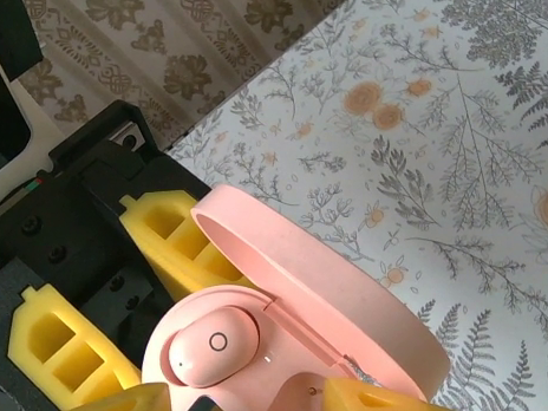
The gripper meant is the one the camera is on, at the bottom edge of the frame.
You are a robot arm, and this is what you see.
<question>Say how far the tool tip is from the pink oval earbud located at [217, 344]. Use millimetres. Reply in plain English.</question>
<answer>Distance from the fingertips to the pink oval earbud located at [217, 344]: 15 mm.</answer>
